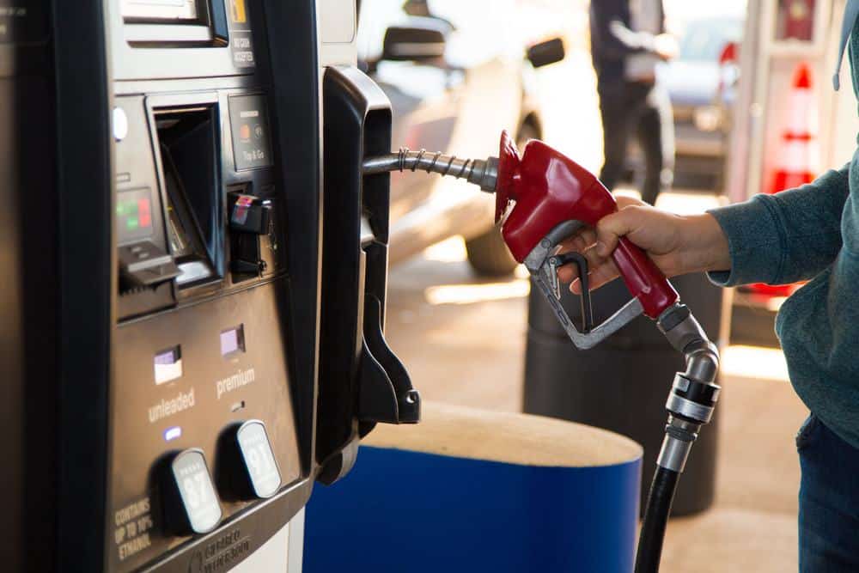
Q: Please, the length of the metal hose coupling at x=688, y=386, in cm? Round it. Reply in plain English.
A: Best guess, 20 cm.
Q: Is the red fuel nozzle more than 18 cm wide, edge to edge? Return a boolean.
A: False
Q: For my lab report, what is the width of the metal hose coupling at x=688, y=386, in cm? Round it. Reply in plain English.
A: Close to 6 cm.
